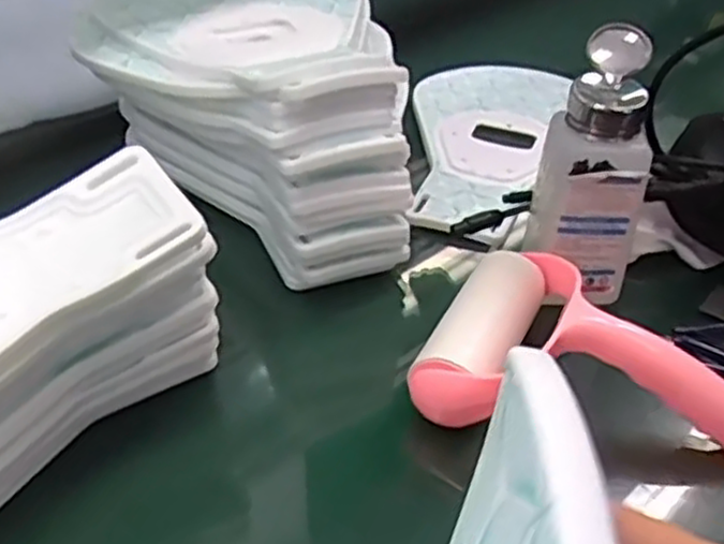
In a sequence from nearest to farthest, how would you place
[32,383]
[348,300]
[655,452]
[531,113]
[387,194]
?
[32,383]
[655,452]
[387,194]
[348,300]
[531,113]

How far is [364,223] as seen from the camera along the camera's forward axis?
0.46 m

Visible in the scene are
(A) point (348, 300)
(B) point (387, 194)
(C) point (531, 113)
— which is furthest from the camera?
(C) point (531, 113)

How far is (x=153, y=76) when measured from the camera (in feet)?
1.63

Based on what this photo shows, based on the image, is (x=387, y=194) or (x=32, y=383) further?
(x=387, y=194)

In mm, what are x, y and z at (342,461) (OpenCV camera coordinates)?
(-24, 253, 1046)

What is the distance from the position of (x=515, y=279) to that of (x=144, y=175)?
206 mm

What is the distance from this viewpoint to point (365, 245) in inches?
18.57

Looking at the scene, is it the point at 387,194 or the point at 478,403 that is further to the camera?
the point at 387,194

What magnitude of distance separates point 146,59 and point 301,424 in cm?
26.2

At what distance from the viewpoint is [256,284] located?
55.8 cm

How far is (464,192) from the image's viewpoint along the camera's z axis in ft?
1.84

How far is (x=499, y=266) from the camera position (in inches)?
17.87

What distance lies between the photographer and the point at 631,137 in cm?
41.4

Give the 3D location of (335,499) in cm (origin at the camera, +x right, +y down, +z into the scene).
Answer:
(-3.5, 31.1, 107.3)

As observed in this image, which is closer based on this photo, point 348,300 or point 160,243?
point 160,243

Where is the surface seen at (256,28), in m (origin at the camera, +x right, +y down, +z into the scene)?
(-0.066, -0.156, 0.547)

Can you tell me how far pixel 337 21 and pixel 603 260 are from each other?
0.23 m

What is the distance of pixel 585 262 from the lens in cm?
45.3

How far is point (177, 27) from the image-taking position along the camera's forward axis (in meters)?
0.53

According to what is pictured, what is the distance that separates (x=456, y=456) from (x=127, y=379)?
167mm

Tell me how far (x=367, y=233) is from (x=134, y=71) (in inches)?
6.64

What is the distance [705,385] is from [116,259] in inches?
10.99
